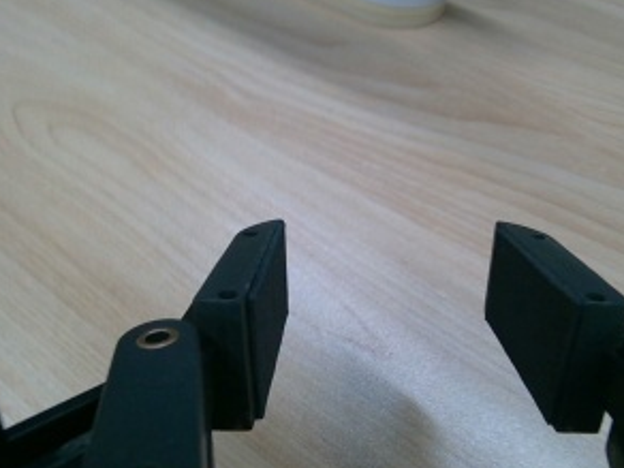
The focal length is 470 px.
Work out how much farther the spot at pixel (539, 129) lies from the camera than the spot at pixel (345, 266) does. 5 centimeters
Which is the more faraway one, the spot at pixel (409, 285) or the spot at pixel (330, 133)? The spot at pixel (330, 133)
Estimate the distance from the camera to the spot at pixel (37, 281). 15 centimeters
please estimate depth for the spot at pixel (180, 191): 17 centimeters
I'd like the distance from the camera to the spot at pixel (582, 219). 17 centimeters
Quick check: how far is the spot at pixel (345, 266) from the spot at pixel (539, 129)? 12 centimeters
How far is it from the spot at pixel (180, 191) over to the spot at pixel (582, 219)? 15 centimeters
